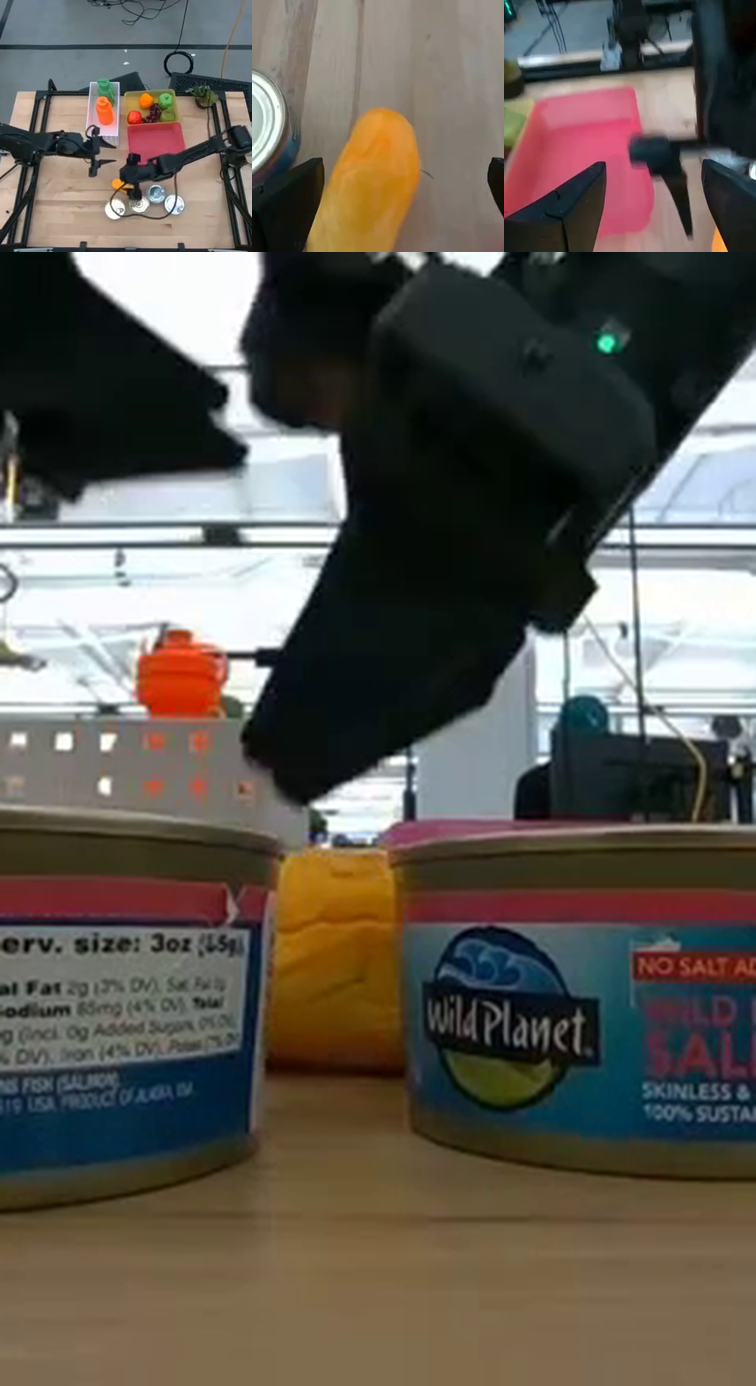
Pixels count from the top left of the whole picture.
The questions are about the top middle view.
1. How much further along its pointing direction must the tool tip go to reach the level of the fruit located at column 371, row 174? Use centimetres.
About 2.3 centimetres.
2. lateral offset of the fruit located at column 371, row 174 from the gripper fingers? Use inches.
0.7 inches to the left.
